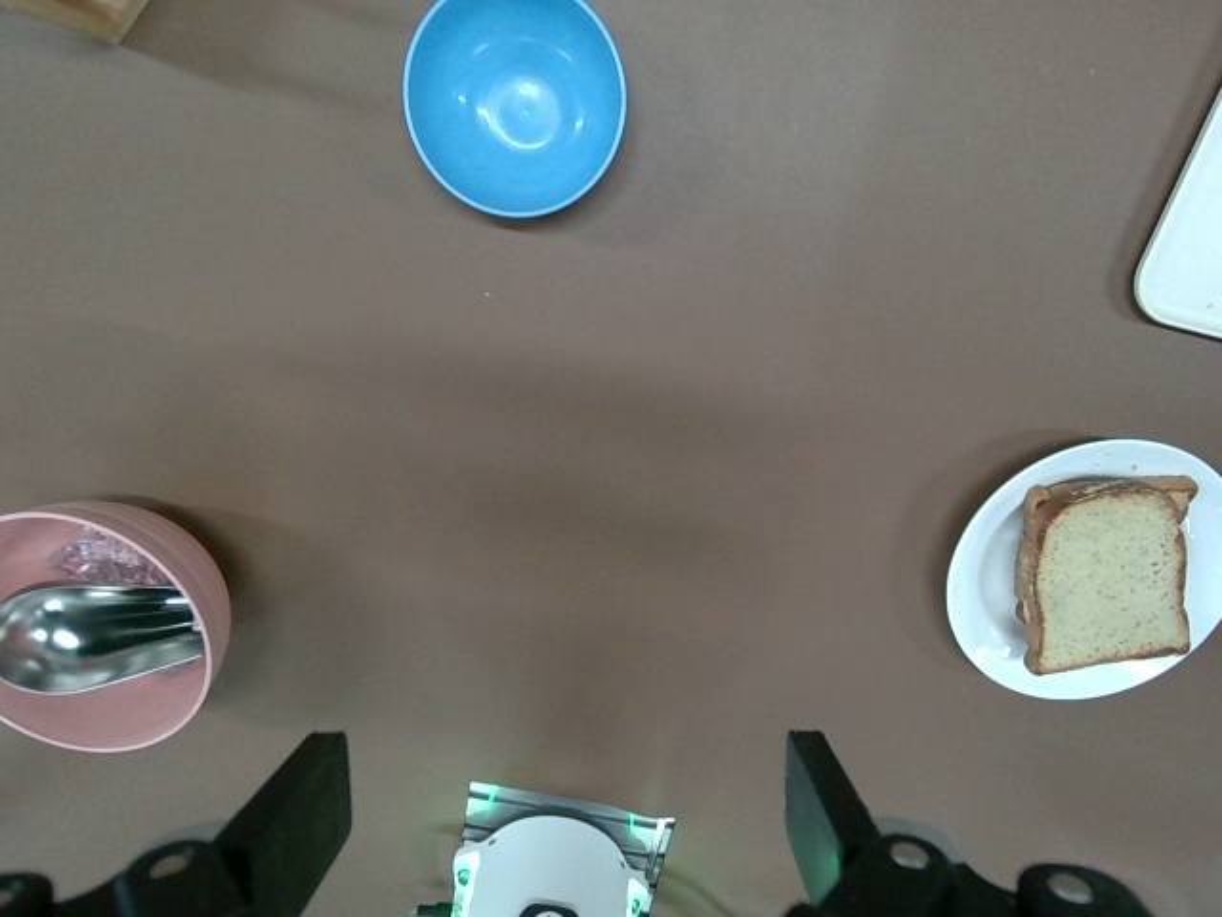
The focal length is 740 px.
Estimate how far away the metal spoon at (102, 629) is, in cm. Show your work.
Actual span ≈ 7.8 cm
Edges: (102, 587), (102, 686)
Apparent span = 686 − 587 = 99 px
Depth = focal length × actual span ÷ apparent span = 740 × 7.8 ÷ 99 = 58.3 cm
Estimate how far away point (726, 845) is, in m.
0.699
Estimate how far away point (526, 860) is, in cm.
64.9
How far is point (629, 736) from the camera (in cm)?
66.0
